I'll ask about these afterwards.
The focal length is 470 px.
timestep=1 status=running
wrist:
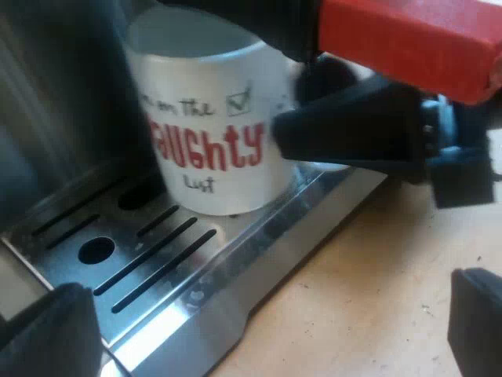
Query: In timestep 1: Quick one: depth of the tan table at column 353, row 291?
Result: about 0.285 meters
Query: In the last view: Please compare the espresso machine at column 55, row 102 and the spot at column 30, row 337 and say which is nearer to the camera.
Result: the spot at column 30, row 337
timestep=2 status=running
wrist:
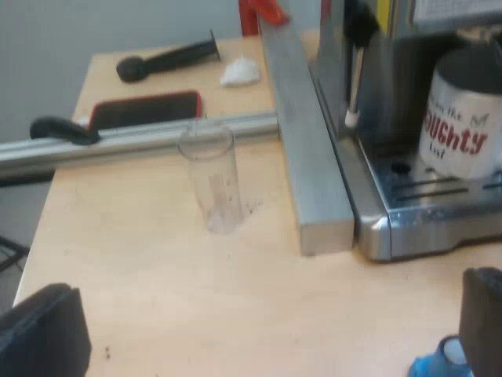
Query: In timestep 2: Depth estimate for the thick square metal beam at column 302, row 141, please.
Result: about 0.511 meters
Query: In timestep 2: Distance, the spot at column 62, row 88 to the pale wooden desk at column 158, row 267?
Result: about 0.880 meters
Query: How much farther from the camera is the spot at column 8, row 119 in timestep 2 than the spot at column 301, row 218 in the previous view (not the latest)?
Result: 1.014 meters
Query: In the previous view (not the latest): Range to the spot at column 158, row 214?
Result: about 0.271 meters
